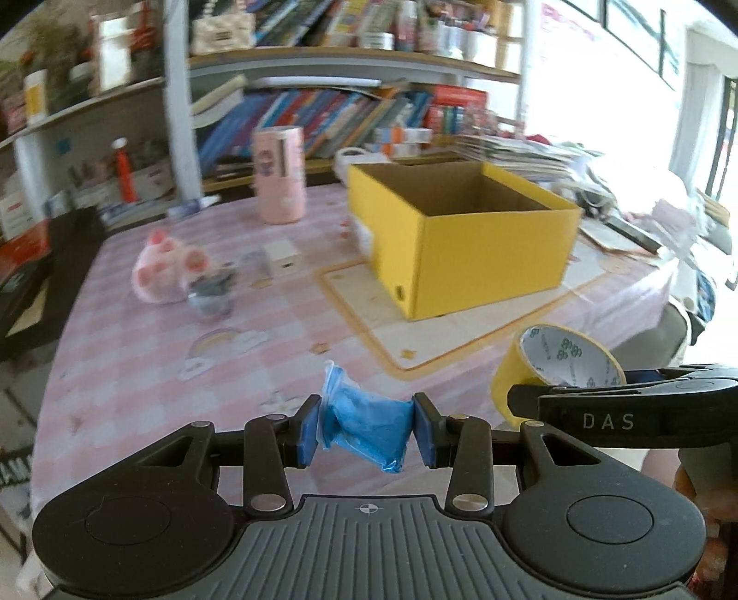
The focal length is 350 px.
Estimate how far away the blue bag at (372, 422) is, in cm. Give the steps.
Real span ≈ 3.6 cm
Opposite edges: (321, 403), (410, 437)
Span in pixels = √((410 - 321)² + (437 - 403)²) = 95 px
Depth = focal length × real span / span in pixels = 350 × 3.6 / 95 = 13.3 cm
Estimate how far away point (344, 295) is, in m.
0.394
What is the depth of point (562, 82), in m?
1.177
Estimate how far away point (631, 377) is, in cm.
17.0
